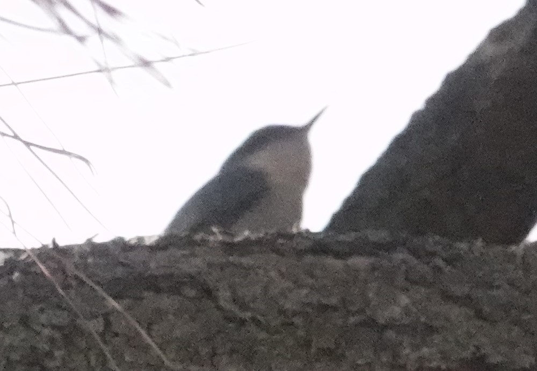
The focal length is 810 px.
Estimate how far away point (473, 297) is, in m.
0.26
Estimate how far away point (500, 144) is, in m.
0.29
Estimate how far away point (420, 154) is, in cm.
29.6
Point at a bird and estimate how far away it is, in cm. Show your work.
Position in the image: (254, 185)
Edges: (165, 234), (325, 108)
Span in pixels = sqrt((325 - 165)**2 + (234 - 108)**2) = 204 px
Real span ~ 9.3 cm
Distance = focal length * real span / span in pixels = 810 * 9.3 / 204 = 36.9 cm
